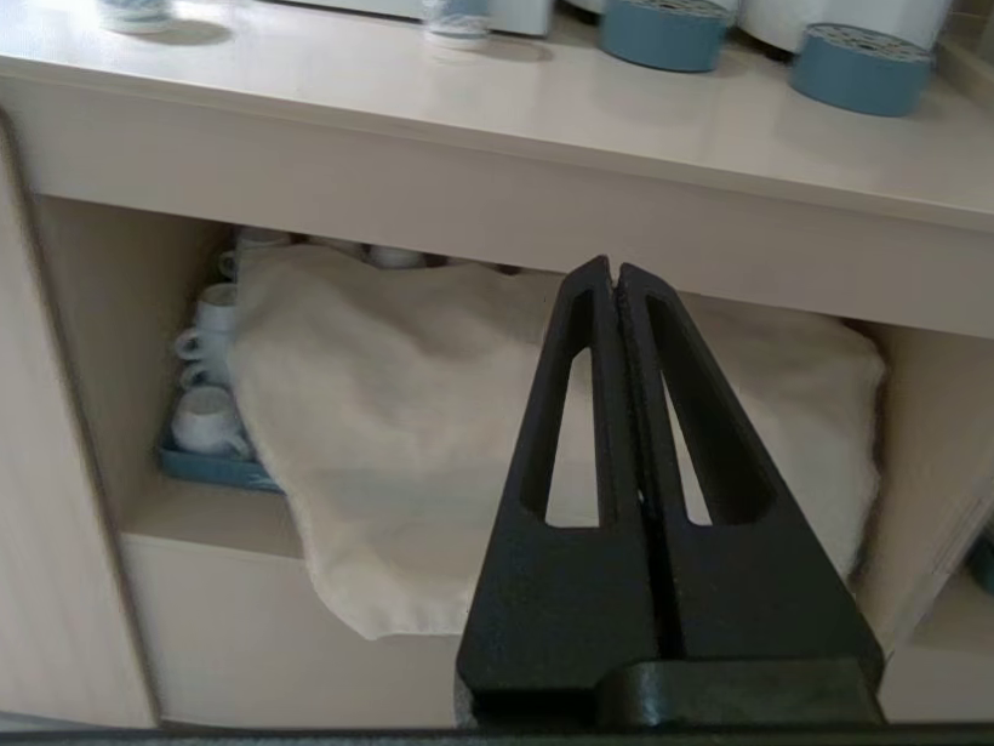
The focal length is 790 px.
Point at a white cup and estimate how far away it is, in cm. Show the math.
Location: (209, 425)
Endpoints: (209, 454), (217, 387)
Size in pixels = √((217 − 209)² + (454 − 387)²) = 67 px
Actual size ≈ 7.2 cm
Depth = focal length × actual size ÷ size in pixels = 790 × 7.2 ÷ 67 = 84.9 cm
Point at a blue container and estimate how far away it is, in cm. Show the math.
Location: (661, 24)
Endpoints: (603, 16), (722, 43)
Size in pixels = √((722 − 603)² + (43 − 16)²) = 122 px
Actual size ≈ 11.4 cm
Depth = focal length × actual size ÷ size in pixels = 790 × 11.4 ÷ 122 = 73.8 cm
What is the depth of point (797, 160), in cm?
58.0
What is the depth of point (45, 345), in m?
0.659
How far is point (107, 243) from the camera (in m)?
0.704
